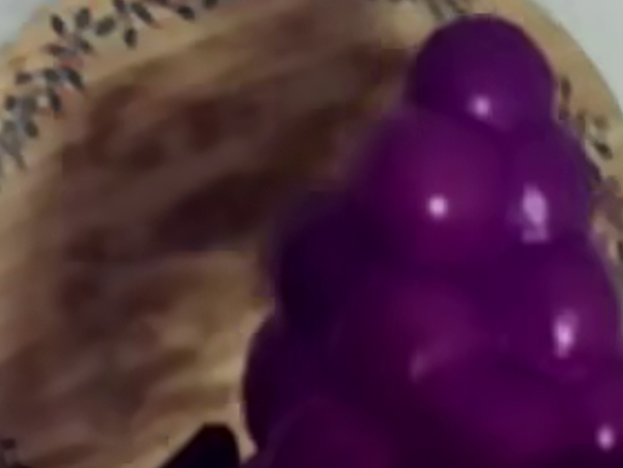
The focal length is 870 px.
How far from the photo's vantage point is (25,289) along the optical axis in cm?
31.3

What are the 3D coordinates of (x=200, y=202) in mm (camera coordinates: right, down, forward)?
(-42, -12, 323)

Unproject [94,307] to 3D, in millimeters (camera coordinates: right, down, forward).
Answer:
(-83, 27, 320)

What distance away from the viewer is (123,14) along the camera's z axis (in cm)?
30.8

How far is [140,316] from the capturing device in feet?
1.060

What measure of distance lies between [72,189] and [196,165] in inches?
1.89

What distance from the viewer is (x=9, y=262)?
311mm

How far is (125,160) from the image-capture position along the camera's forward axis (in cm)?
31.7

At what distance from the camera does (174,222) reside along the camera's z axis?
323mm

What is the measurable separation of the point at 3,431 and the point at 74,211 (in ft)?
0.291

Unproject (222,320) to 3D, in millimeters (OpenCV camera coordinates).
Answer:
(-34, 33, 328)

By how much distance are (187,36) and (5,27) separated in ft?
0.232

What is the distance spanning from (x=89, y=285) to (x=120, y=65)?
0.268 ft

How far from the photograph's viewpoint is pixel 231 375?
33.0cm

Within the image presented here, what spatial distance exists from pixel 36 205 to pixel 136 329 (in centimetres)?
6.0

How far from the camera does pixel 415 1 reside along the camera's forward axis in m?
0.322

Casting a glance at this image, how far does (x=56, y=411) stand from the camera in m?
0.318
